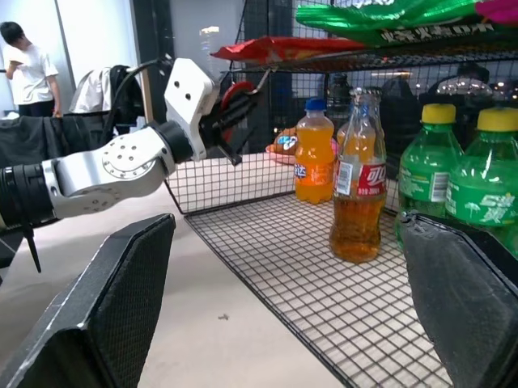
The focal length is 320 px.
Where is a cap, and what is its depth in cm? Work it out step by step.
Location: (435, 113)
Edge pixels: (438, 103), (438, 124)
Apparent size = 124 - 103 = 21 px
True size ≈ 2.0 cm
Depth = focal length · true size / apparent size = 320 · 2.0 / 21 = 30.5 cm
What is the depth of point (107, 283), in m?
0.063
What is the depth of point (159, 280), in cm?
8.5
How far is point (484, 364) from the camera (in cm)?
6.2
